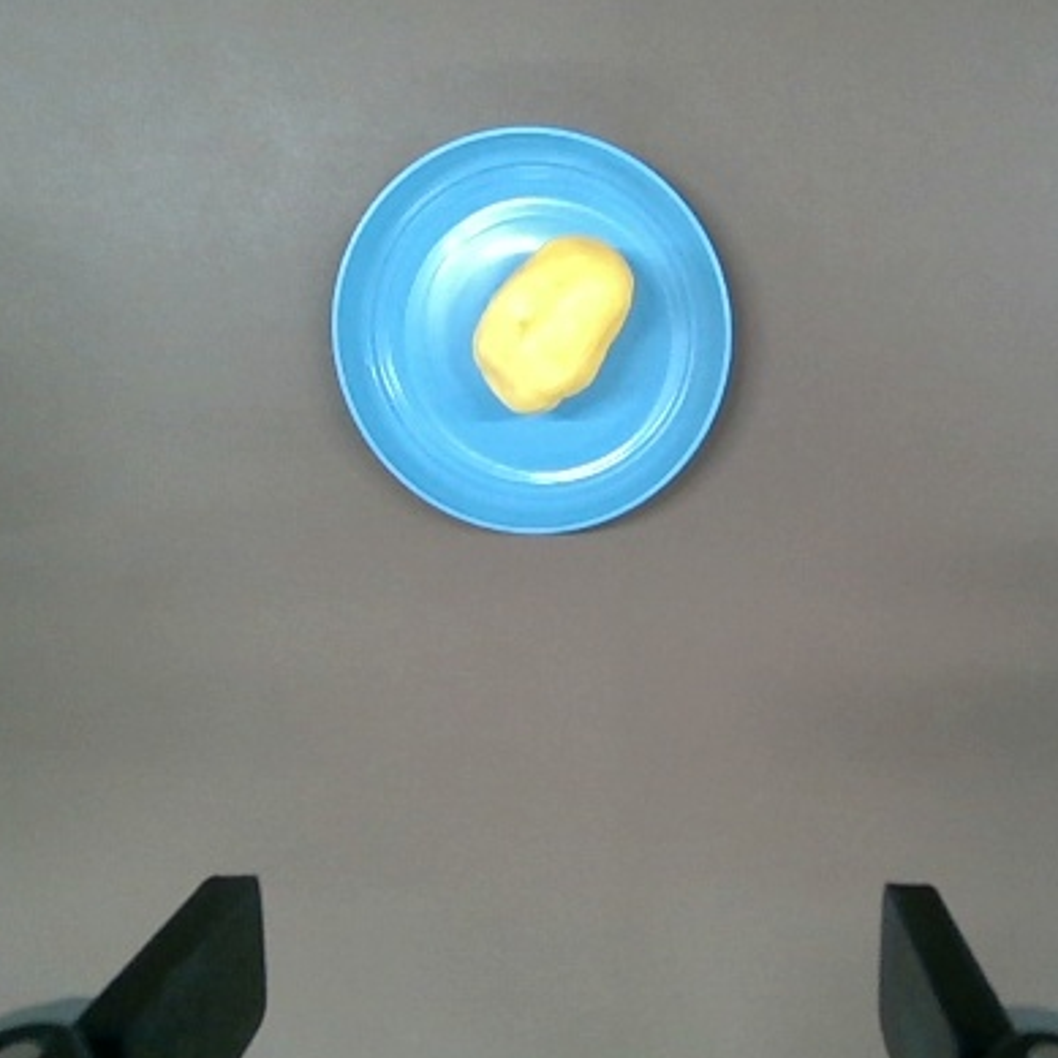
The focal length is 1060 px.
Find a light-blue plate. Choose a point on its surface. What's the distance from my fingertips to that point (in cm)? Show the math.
Where the fingertips would meet: pixel (582, 904), depth ≈ 16.4 cm
Light-blue plate: pixel (490, 197), depth ≈ 52.4 cm
Forward = object depth - fingertip depth = 52.4 - 16.4 = 36.0 cm
Right of the fingertips ≈ -6.9 cm
Down from the fingertips ≈ -22.1 cm
Total distance = √(forward² + right² + down²) = √(36.0² + (-6.9)² + (-22.1)²) = 42.8 cm
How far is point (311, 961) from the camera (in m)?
0.627
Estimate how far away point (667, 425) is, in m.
0.537
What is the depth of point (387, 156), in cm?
53.3
